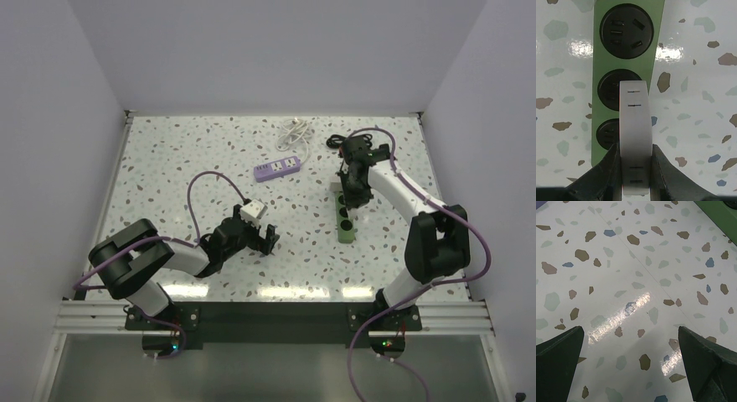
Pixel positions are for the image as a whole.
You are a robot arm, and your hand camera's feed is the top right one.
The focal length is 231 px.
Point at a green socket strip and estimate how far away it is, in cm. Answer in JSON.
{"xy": [622, 62], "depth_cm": 16.9}
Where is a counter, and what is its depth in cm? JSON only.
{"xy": [727, 95], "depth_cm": 22.9}
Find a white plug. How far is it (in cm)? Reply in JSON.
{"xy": [636, 113], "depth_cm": 12.7}
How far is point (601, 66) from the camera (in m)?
0.17
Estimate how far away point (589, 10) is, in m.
0.17
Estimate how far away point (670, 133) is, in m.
0.25
